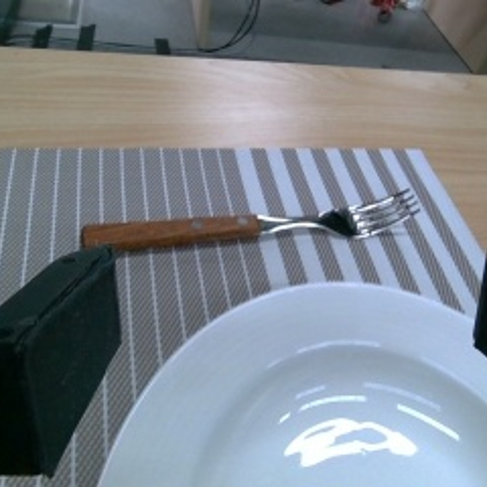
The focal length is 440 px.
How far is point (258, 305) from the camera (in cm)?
19.6
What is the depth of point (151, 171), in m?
0.282
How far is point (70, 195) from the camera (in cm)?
25.9
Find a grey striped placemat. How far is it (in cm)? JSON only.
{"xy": [57, 189], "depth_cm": 26.0}
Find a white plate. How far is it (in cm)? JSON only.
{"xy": [333, 388], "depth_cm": 20.2}
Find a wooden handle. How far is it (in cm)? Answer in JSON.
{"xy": [132, 236], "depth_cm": 23.7}
